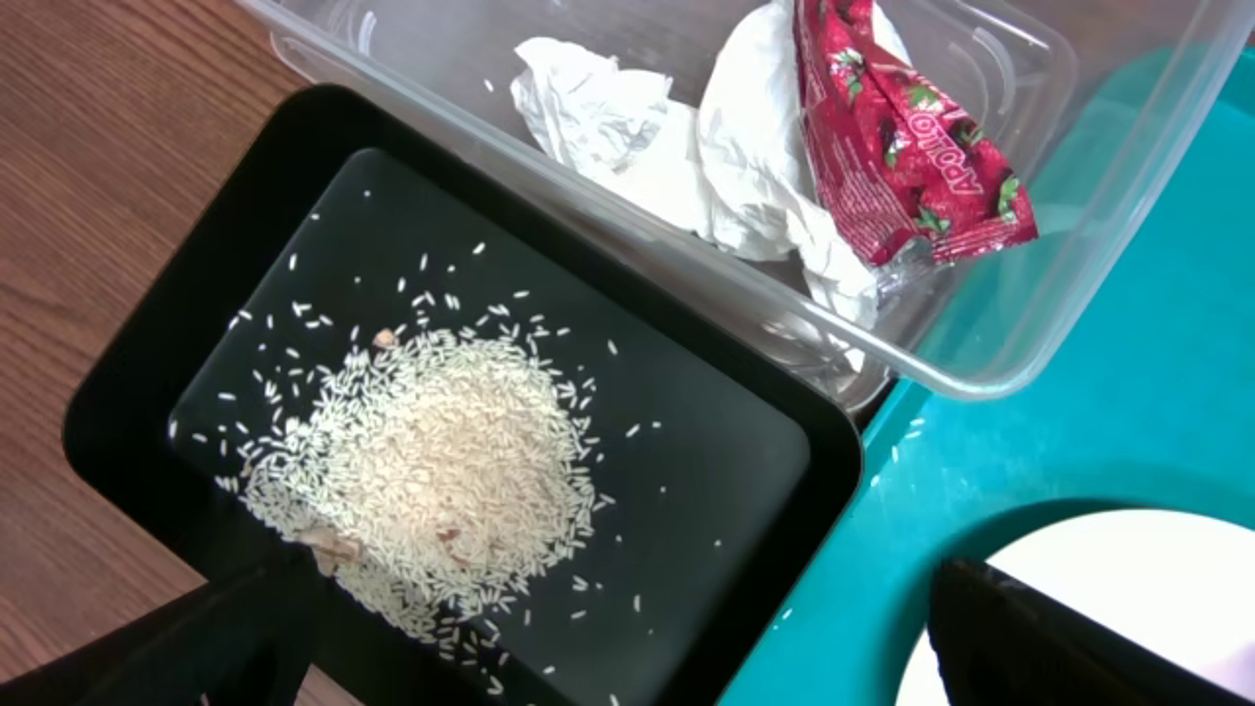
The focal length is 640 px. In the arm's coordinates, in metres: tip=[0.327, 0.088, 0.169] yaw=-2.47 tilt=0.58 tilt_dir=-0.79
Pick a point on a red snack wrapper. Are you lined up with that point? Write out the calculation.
Red snack wrapper: pixel (916, 179)
Going straight down, the gripper lands at: (655, 486)
Offset right in the image ~ 0.087 m
Offset up in the image ~ 0.106 m
Image right, in the arm's axes = (cos(yaw), sin(yaw)) = (cos(-2.47), sin(-2.47)) = (-0.783, -0.622)
Image up, in the arm's axes = (-sin(yaw), cos(yaw)) = (0.622, -0.783)
Move = offset right * image right + offset up * image up = 0.087 * (-0.783, -0.622) + 0.106 * (0.622, -0.783) = (-0.002, -0.137) m
Target = tip + move = (0.327, 0.088) + (-0.002, -0.137) = (0.325, -0.049) m
Length of the move = sqrt((-0.002)**2 + (-0.137)**2) = 0.137 m
Lined up (within 0.02 m)? 0.137 >= 0.02, so no
